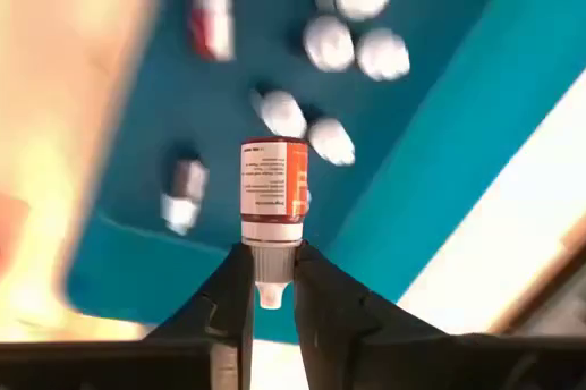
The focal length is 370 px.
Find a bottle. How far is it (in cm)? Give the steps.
Location: (330, 45)
Opposite edges: (304, 46), (351, 40)
Apparent size = √((351 − 304)² + (46 − 40)²) = 47 px
Physical size ≈ 2.1 cm
Distance = focal length × physical size / apparent size = 370 × 2.1 / 47 = 16.5 cm
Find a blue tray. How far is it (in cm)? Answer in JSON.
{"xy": [416, 170], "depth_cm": 25.7}
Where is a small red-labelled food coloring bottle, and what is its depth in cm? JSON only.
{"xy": [273, 194], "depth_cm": 9.8}
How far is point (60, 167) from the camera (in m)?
0.202
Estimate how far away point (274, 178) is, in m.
0.098
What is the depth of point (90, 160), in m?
0.203
